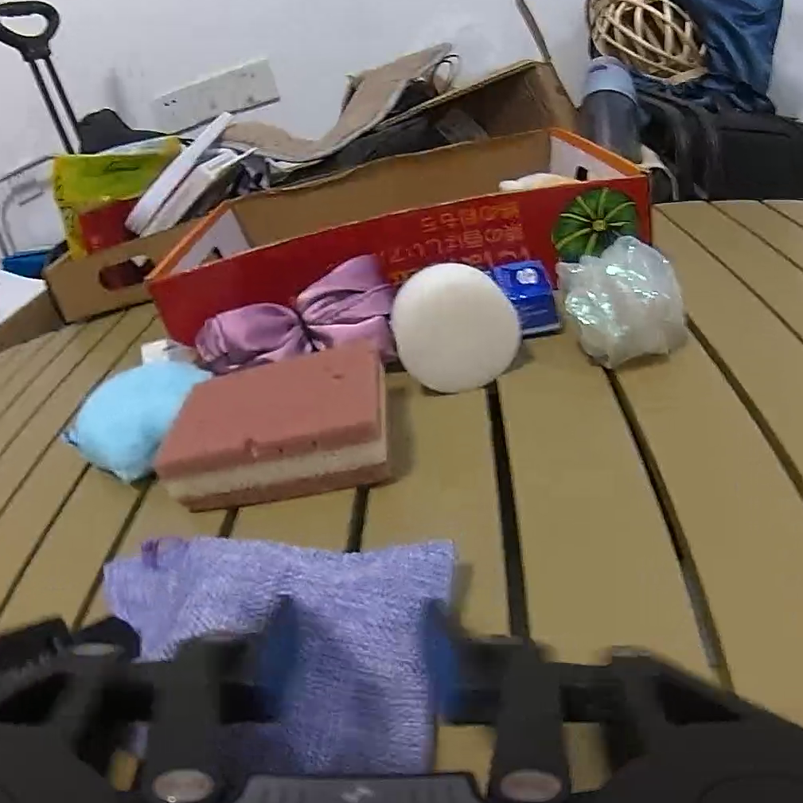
If you rotated the image a half turn, which side of the white round sponge at (x=457, y=328) would the pink sponge at (x=302, y=425) be on, right or left?
Answer:
right
If the photo were cut vertically halfway between the pink sponge at (x=302, y=425) and the white round sponge at (x=457, y=328), would the pink sponge at (x=302, y=425) be on the right or left piece?
Answer:
left
